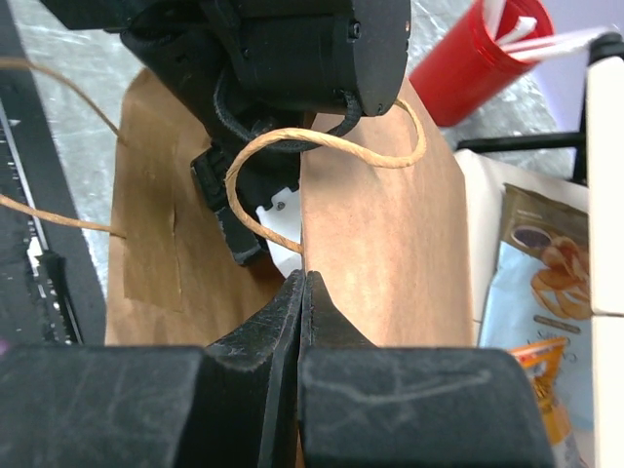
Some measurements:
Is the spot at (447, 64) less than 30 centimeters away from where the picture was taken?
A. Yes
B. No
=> B
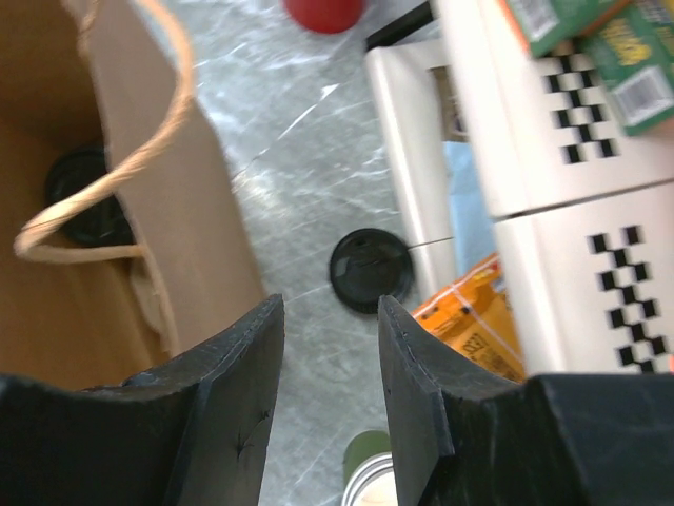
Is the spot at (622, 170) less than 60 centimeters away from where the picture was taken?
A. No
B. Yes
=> B
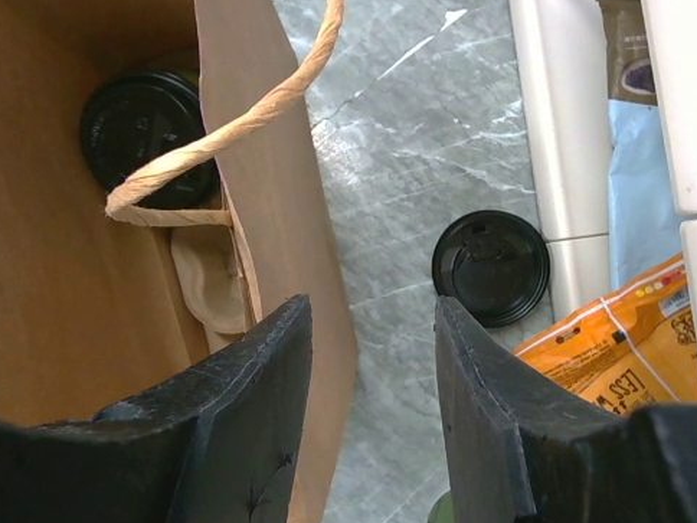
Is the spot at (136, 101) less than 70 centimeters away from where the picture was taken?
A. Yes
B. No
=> A
